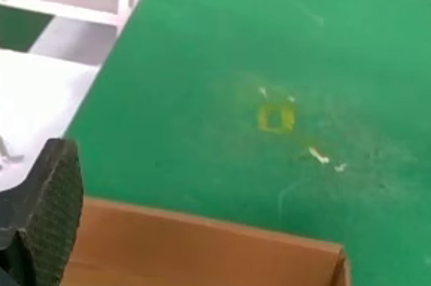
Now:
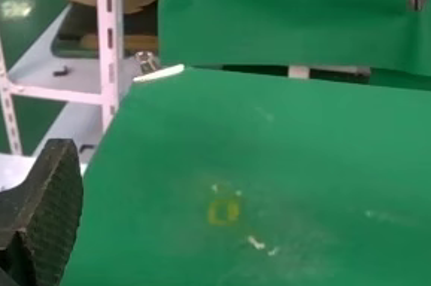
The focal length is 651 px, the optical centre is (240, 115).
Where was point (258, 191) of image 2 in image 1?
[315, 98]
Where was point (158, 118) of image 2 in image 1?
[189, 11]
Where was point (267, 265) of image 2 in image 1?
[336, 182]
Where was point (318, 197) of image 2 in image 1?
[386, 110]
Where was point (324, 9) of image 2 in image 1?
out of view
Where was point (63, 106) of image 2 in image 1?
[51, 18]
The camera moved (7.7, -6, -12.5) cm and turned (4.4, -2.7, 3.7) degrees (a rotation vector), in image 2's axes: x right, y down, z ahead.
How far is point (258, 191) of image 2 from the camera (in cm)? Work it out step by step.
In image 1: (315, 98)
Lens distortion: small
With the camera's turn undone = (315, 98) rotated by (-4.4, 2.7, -3.7) degrees = (347, 142)
Shift in x = 347 − 258 = 89 px
Pixels from centre = 347 − 240 = 107 px
Depth = (focal length × move right − pixels from centre × move ahead) ÷ shift = (651 × 7.7 − 107 × (-12.5)) ÷ 89 = (5012.7 − (-1337.5)) ÷ 89 = 6350.2 ÷ 89 = 71.4 cm
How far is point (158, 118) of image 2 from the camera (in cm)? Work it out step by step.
In image 1: (189, 11)
Lens distortion: small
With the camera's turn undone = (189, 11) rotated by (-4.4, 2.7, -3.7) degrees = (215, 64)
Shift in x = 215 − 158 = 57 px
Pixels from centre = 215 − 240 = -25 px
Depth = (focal length × move right − pixels from centre × move ahead) ÷ shift = (651 × 7.7 − (-25) × (-12.5)) ÷ 57 = (5012.7 − 312.5) ÷ 57 = 4700.2 ÷ 57 = 82.5 cm
